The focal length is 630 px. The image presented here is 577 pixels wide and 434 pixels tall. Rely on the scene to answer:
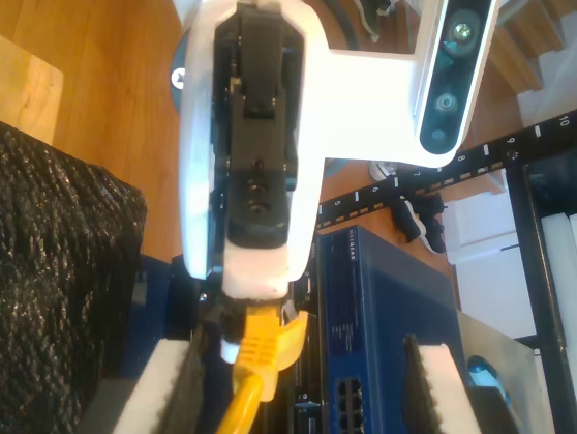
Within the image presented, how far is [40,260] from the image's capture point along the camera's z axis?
1.871 ft

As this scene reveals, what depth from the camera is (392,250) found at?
2.083 ft

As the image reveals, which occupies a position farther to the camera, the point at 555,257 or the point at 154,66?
the point at 154,66

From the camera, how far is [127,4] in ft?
7.396

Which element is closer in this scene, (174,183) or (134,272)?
(134,272)

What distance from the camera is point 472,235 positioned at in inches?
148.83

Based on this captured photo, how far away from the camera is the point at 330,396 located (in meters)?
0.544

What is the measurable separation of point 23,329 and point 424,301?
1.259ft

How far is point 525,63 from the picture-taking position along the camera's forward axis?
168.64 inches

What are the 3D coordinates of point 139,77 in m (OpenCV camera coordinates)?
(-0.515, -0.482, 2.197)

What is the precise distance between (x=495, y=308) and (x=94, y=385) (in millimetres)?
3187

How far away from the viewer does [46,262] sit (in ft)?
1.881

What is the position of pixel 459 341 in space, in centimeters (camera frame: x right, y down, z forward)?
(19.2, 13.9, 70.5)

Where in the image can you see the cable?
(240, 414)

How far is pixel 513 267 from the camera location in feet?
11.459

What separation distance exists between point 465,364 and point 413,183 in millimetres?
300

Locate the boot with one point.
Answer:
[259,346]

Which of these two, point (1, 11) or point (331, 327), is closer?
point (331, 327)

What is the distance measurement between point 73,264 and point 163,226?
4.975 feet
